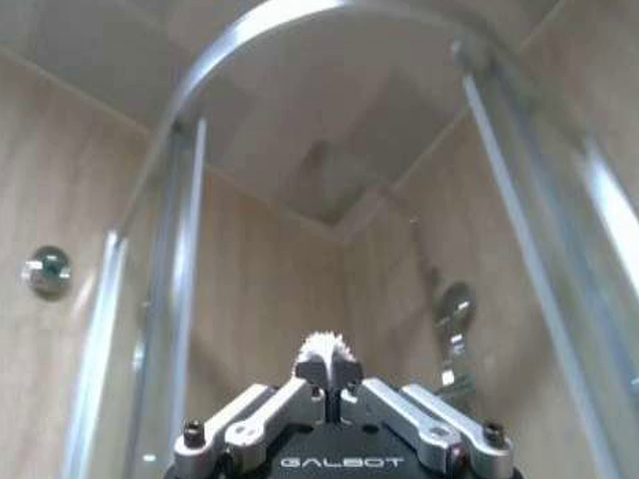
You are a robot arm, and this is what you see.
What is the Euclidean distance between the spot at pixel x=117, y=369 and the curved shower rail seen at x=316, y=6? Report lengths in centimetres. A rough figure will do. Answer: Just about 75 centimetres.
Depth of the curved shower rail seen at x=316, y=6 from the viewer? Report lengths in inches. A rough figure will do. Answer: Maybe 35 inches.
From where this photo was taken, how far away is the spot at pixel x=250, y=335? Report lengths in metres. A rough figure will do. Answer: Its depth is about 1.32 metres.
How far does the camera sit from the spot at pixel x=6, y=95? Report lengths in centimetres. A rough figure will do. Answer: 117 centimetres.
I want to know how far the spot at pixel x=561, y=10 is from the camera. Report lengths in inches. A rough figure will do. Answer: The depth is 49 inches.
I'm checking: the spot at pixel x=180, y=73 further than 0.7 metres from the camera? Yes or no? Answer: Yes
